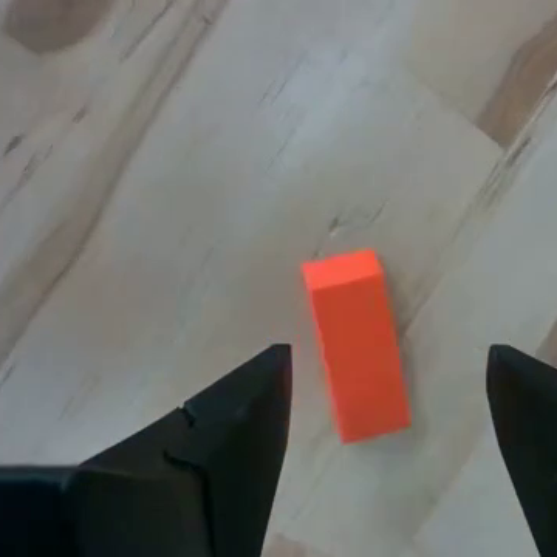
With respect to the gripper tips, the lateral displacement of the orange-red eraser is 0.9 centimetres left.
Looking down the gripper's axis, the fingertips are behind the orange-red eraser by 2.4 centimetres.
